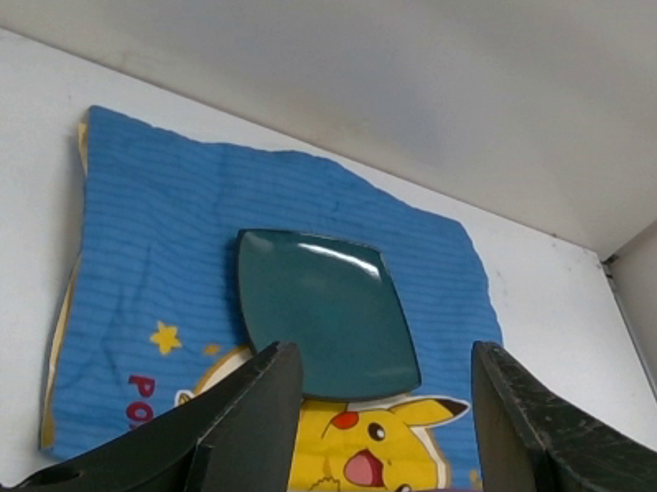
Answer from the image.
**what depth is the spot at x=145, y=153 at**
Approximately 62 cm.

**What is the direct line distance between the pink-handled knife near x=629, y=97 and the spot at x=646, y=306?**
This photo doesn't show any pink-handled knife.

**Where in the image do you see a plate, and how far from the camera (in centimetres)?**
x=325, y=310, 62 cm

